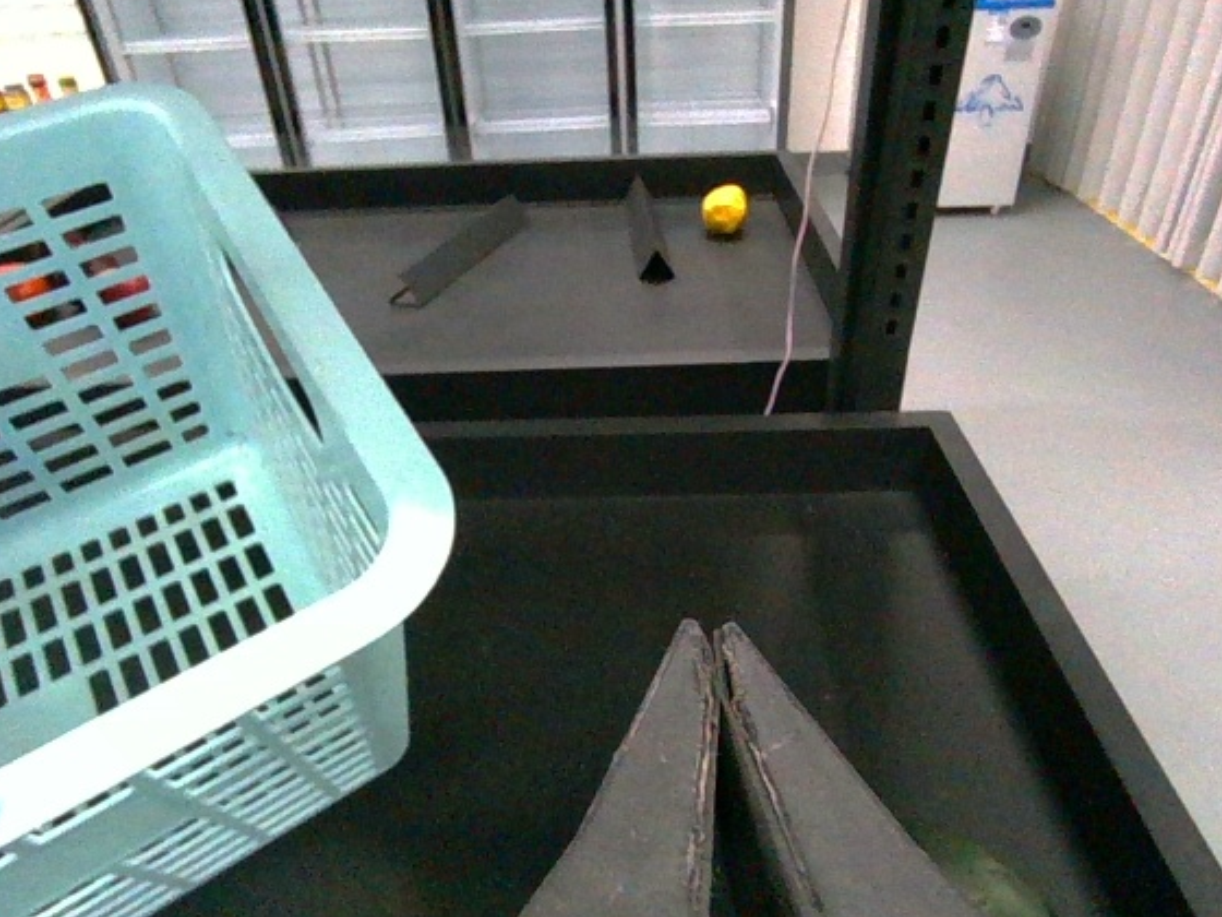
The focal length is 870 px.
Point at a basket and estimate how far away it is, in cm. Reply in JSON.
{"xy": [201, 474], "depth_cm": 44.8}
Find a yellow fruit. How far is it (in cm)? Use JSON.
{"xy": [725, 208], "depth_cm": 126.7}
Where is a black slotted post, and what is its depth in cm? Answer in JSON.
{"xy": [897, 167], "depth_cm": 65.7}
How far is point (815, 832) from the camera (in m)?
0.07
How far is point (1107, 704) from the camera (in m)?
0.52
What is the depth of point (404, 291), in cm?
115.5
